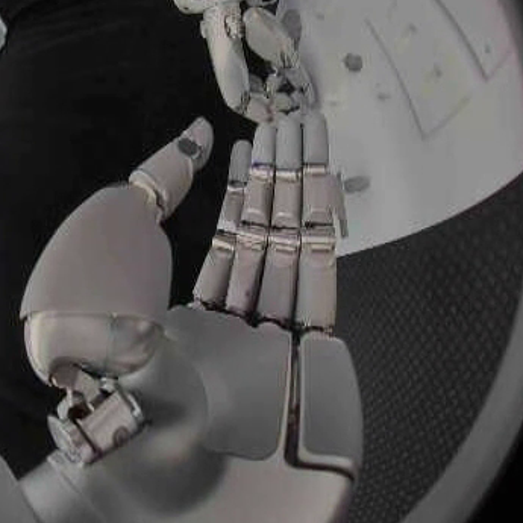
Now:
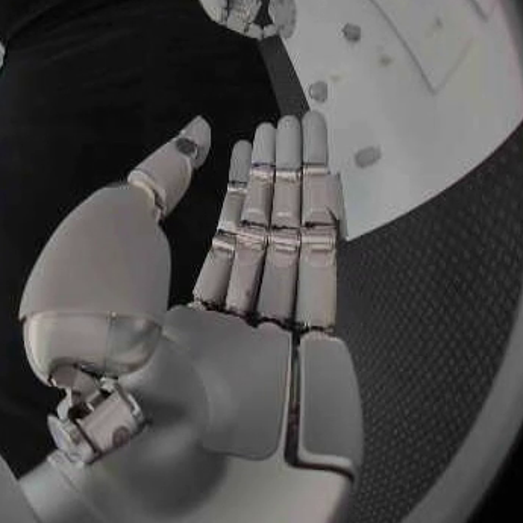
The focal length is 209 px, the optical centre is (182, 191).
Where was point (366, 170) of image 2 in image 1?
[354, 196]
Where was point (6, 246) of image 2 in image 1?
[2, 228]
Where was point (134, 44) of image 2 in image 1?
[138, 35]
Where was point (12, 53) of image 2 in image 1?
[15, 33]
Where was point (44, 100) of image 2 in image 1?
[45, 84]
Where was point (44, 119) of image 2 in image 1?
[44, 103]
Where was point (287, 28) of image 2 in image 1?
[290, 43]
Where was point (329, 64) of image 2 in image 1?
[328, 88]
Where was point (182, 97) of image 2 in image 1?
[183, 94]
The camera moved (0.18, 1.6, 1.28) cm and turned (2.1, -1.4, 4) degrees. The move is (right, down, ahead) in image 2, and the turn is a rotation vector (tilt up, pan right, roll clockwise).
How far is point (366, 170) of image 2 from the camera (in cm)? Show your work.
Same point in image 1: (354, 196)
Lens distortion: too large to triangulate
Depth: about 17.5 cm
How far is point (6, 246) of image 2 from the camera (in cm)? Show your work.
Same point in image 1: (2, 228)
Lens distortion: too large to triangulate
Depth: about 59.9 cm
